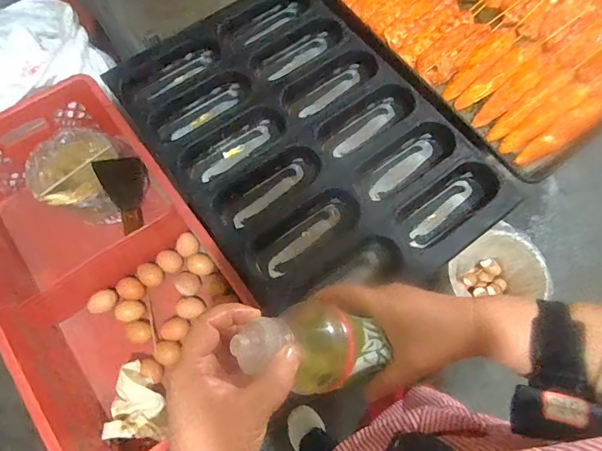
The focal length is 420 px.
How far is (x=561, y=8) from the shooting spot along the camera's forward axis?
2.425ft

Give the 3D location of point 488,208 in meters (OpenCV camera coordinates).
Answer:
(0.283, -0.025, 0.626)

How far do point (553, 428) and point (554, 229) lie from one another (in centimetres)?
132.0

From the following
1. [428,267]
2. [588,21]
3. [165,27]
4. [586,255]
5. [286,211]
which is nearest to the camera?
[428,267]

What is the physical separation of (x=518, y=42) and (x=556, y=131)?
0.187 m

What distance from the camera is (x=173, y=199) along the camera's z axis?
2.363 ft

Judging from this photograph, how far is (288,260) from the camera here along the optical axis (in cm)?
64.2

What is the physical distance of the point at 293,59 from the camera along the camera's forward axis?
30.87 inches

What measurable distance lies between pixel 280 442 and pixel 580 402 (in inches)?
40.21

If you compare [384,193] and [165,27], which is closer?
[384,193]

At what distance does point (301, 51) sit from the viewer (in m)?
0.789

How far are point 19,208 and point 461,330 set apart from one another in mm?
942

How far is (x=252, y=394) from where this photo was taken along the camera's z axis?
10.72 inches

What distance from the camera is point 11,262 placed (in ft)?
2.707

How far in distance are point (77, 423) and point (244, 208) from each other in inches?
15.83

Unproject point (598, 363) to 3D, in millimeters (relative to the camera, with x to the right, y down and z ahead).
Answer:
(213, 98, 292)

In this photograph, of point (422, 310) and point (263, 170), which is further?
point (263, 170)

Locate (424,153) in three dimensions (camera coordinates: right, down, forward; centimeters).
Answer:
(20.3, -11.7, 68.7)

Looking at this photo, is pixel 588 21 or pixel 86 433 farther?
pixel 588 21

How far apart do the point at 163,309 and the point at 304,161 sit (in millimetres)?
379

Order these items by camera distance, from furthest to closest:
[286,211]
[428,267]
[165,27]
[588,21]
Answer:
[165,27] > [588,21] > [286,211] > [428,267]

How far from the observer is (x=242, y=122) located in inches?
28.14

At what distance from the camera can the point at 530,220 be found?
142.6 cm
